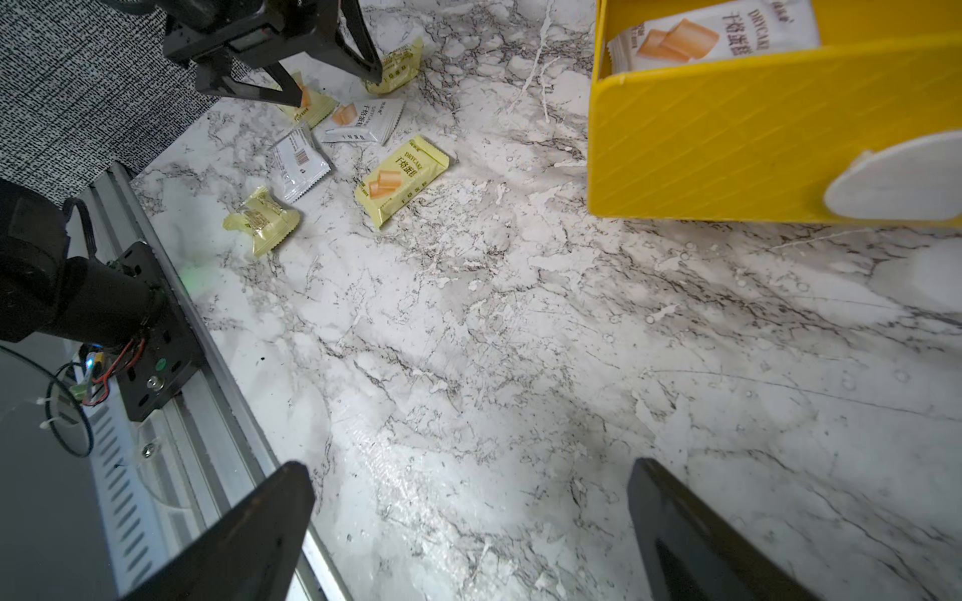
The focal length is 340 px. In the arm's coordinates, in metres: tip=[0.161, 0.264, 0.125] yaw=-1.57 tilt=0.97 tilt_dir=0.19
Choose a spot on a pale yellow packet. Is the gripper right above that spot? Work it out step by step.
Pale yellow packet: pixel (409, 170)
Where the gripper would land: (523, 483)
Error right in the image ≈ -0.084 m
Error up in the image ≈ 0.232 m
Image right, in the arm's axes = (cos(yaw), sin(yaw)) = (cos(-1.57), sin(-1.57)) = (0.001, -1.000)
Image up, in the arm's axes = (-sin(yaw), cos(yaw)) = (1.000, 0.001)
Move = error right × image right + error up × image up = -0.084 × (0.001, -1.000) + 0.232 × (1.000, 0.001) = (0.232, 0.084) m
Target = tip + move = (0.161, 0.264) + (0.232, 0.084) = (0.393, 0.348) m
Distance to move = √(0.232² + 0.084²) = 0.247 m
Lined up (within 0.02 m)? 0.247 ≥ 0.02, so no
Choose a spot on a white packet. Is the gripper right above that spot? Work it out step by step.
White packet: pixel (366, 121)
Where the gripper would land: (523, 483)
Error right in the image ≈ -0.152 m
Error up in the image ≈ 0.331 m
Image right, in the arm's axes = (cos(yaw), sin(yaw)) = (cos(-1.57), sin(-1.57)) = (0.001, -1.000)
Image up, in the arm's axes = (-sin(yaw), cos(yaw)) = (1.000, 0.001)
Move = error right × image right + error up × image up = -0.152 × (0.001, -1.000) + 0.331 × (1.000, 0.001) = (0.331, 0.152) m
Target = tip + move = (0.161, 0.264) + (0.331, 0.152) = (0.492, 0.416) m
Distance to move = √(0.331² + 0.152²) = 0.364 m
Lined up (within 0.02 m)? 0.364 ≥ 0.02, so no
